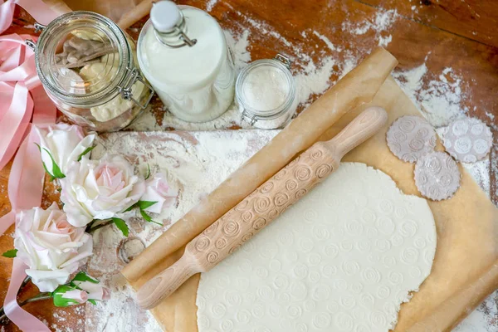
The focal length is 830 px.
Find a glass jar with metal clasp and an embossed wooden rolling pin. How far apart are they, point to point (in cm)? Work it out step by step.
Glass jar with metal clasp: pixel (91, 70), depth ≈ 99.7 cm
Embossed wooden rolling pin: pixel (261, 207), depth ≈ 100.9 cm
Gap in the image plane ≈ 26.3 cm
Depth gap = 100.9 − 99.7 = 1.2 cm
Straight-line distance = √(gap in the image plane² + depth gap²) = √(26.3² + 1.2²) = 26.3 cm
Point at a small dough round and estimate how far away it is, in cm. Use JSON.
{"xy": [411, 138], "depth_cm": 105.6}
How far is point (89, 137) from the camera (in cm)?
103.9
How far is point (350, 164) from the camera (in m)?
1.049
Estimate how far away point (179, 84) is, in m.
0.950
